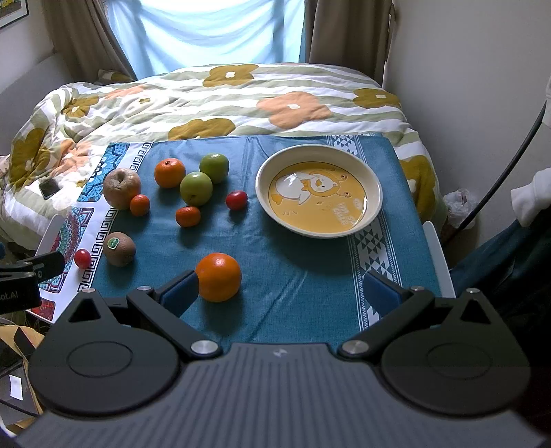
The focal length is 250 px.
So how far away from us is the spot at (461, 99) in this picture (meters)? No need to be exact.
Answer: 0.72 m
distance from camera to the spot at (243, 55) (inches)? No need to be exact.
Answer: 57 in
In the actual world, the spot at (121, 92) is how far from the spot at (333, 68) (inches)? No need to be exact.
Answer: 46 in
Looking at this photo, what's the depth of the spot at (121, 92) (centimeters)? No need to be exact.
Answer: 106 cm
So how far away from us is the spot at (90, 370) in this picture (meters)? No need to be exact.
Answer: 0.04 m
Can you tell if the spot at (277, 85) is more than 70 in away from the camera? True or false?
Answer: false
